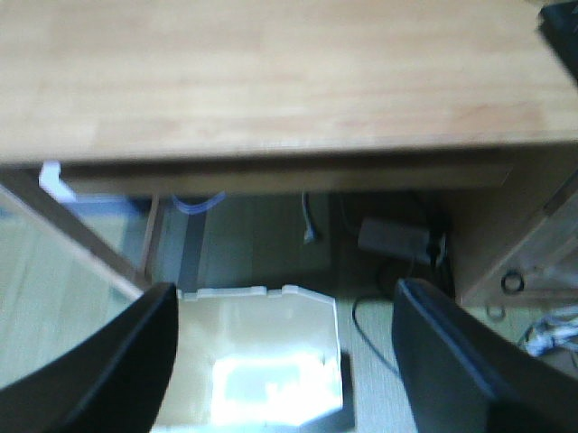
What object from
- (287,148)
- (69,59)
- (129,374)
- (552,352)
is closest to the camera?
(129,374)

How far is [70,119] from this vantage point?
49.7 cm

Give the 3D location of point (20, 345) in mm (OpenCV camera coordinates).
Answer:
(-672, 360, 1116)

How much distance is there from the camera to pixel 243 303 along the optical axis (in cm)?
68.7

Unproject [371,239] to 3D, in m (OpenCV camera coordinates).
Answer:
(0.217, 0.101, 1.188)

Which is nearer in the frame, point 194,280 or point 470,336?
point 470,336

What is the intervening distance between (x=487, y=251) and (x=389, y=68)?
527mm

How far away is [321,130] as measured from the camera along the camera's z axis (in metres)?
0.47

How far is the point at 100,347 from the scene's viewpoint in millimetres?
83

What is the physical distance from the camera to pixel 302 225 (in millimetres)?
1233

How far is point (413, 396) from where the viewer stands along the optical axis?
107mm

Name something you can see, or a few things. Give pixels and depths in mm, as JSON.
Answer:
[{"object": "trash bin", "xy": [263, 362], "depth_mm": 948}]

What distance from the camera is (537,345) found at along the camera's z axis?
3.393 feet

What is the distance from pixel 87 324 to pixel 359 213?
766 millimetres

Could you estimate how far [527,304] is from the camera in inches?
41.60

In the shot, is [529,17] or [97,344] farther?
[529,17]

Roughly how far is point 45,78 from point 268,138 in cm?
28.6

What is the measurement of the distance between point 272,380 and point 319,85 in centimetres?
69.8
